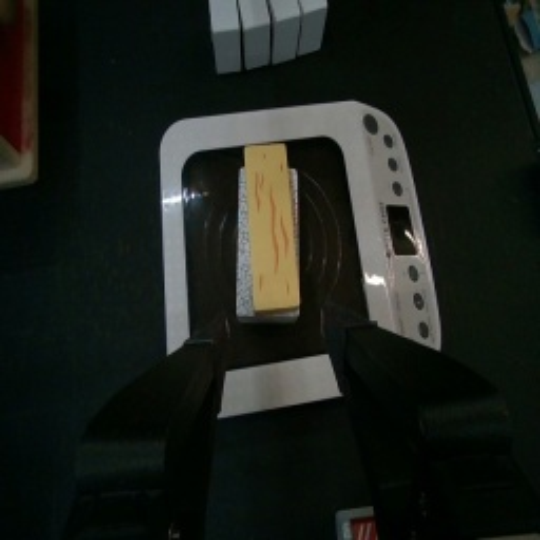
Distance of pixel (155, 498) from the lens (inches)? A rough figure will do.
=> 3 in
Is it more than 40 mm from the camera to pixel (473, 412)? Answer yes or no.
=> Yes
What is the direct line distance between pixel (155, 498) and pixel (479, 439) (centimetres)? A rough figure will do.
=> 7 cm
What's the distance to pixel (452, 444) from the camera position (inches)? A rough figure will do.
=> 3 in
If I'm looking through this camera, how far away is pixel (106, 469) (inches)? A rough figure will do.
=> 3 in
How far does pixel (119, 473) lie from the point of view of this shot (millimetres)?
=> 69 mm
